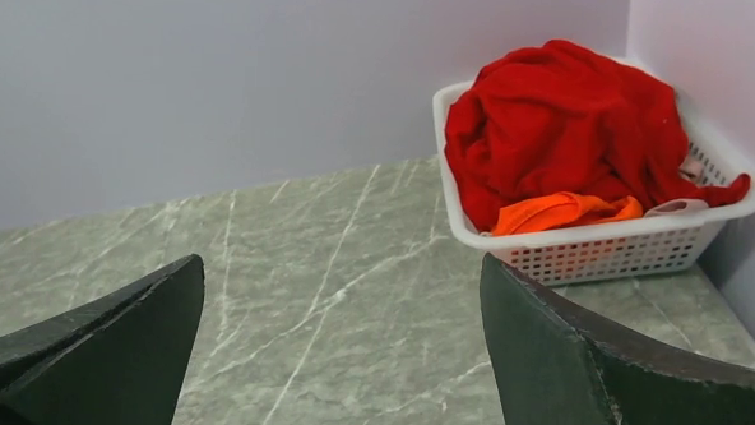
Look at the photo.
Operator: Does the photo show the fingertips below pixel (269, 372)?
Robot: no
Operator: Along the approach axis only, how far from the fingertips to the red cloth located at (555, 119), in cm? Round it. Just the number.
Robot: 28
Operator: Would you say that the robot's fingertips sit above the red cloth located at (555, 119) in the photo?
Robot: no
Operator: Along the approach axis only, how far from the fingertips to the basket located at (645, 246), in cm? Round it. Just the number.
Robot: 18
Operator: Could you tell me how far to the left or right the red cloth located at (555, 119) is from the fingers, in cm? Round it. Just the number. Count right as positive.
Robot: +18
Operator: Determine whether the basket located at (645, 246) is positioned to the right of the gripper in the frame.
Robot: yes
